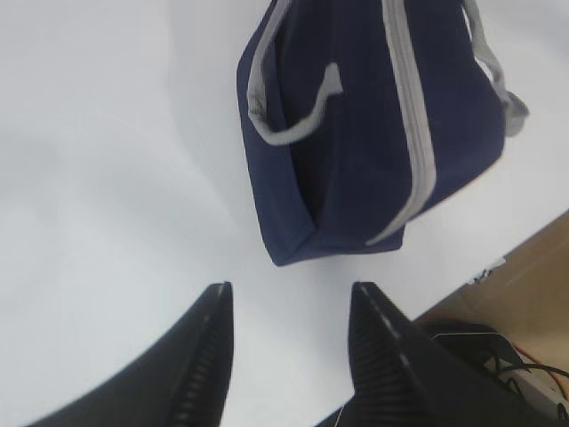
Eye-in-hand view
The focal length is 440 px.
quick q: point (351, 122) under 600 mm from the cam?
yes
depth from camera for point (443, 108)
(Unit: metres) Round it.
0.27
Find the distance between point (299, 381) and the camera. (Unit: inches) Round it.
16
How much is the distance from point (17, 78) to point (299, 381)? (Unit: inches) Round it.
17
